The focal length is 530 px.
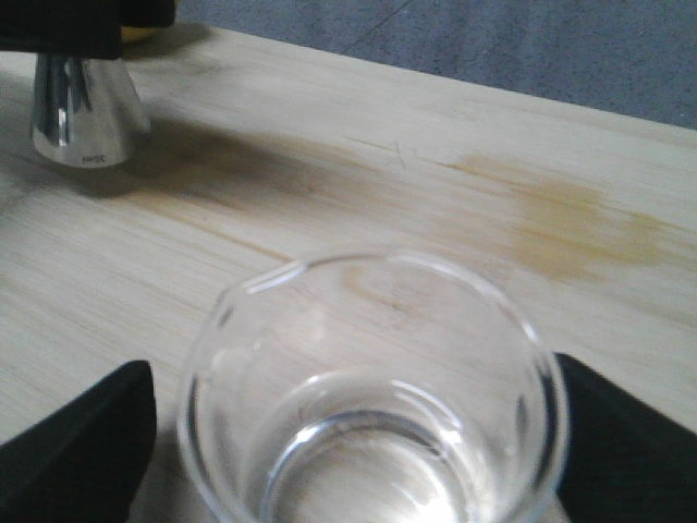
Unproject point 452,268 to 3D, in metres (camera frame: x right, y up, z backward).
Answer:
(0.032, -0.006, -0.170)

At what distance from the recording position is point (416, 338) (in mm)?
150

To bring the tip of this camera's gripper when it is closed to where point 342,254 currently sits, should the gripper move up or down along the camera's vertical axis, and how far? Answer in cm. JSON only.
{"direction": "up", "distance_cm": 3.0}

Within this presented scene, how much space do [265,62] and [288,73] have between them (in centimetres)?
1.9

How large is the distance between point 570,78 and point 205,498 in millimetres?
289

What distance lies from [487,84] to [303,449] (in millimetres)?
242

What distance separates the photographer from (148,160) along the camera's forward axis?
21.7cm

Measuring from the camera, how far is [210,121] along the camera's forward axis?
0.785 ft

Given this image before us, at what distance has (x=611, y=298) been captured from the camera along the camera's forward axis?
16.0cm

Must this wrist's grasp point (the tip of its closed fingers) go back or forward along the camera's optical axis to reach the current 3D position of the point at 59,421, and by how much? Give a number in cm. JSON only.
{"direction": "back", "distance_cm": 3.0}

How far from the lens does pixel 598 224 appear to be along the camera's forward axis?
0.185 m

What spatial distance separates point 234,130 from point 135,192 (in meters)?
0.054

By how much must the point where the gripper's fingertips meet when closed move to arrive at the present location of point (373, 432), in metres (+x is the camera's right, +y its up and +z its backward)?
(0.004, -0.012, -0.012)

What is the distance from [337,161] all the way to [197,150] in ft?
0.193

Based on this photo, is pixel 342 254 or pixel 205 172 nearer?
pixel 342 254

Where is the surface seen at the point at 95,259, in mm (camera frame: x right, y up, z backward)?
(-84, -3, -175)

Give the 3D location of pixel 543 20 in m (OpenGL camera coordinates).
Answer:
(0.133, 0.159, -0.373)

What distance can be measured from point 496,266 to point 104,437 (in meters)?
0.121

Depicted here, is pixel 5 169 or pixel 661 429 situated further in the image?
pixel 5 169

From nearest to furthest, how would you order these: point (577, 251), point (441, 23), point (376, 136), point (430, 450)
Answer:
point (430, 450) < point (577, 251) < point (376, 136) < point (441, 23)

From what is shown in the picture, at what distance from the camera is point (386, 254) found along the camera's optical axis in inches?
6.90

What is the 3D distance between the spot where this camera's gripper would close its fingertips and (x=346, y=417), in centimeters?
1.9

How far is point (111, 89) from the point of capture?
0.593ft

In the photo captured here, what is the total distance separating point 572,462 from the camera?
0.103 m

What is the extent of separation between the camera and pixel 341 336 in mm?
151

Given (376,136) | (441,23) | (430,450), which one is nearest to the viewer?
(430,450)

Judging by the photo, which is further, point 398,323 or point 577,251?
point 577,251
